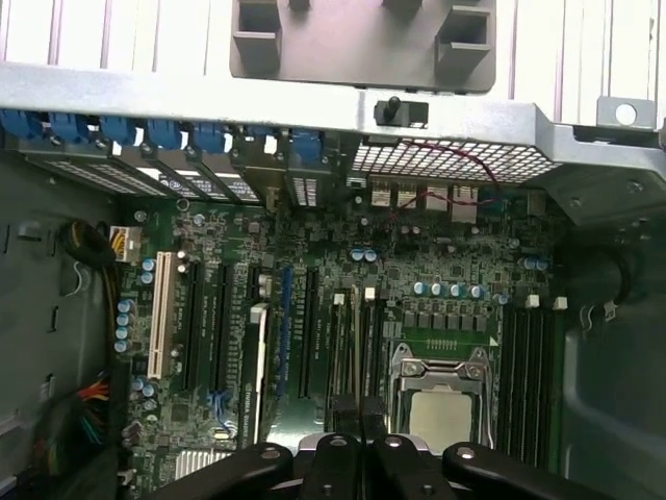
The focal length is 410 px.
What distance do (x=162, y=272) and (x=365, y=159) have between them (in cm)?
15.6

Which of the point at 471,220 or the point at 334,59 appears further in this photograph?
the point at 334,59

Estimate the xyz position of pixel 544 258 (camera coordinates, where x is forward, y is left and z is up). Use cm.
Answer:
(30.3, -15.8, -0.2)

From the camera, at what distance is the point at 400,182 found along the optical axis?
280 mm

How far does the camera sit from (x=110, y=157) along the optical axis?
0.188 meters

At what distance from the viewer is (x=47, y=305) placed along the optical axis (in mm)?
225

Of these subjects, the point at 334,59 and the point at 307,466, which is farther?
the point at 334,59

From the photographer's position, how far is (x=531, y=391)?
295 mm

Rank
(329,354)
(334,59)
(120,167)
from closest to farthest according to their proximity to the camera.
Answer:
(120,167) < (329,354) < (334,59)

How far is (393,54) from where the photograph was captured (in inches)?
12.54

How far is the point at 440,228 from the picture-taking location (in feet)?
0.988

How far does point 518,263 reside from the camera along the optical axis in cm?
30.2

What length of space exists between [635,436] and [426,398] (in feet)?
0.395

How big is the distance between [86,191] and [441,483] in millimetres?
255

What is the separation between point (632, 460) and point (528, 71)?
0.282m

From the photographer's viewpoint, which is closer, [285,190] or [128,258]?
[285,190]

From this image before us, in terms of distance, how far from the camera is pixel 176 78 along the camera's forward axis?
0.146 meters

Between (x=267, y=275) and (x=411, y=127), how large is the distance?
0.125 m

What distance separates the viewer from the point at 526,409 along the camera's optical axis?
0.295 meters

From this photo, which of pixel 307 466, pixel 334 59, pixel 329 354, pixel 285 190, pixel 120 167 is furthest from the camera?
pixel 334 59

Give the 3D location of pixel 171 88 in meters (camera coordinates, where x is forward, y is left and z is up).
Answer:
(0.145, 0.057, 0.060)

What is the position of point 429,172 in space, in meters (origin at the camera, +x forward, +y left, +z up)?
(0.255, -0.061, 0.052)

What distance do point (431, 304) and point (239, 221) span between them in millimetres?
150
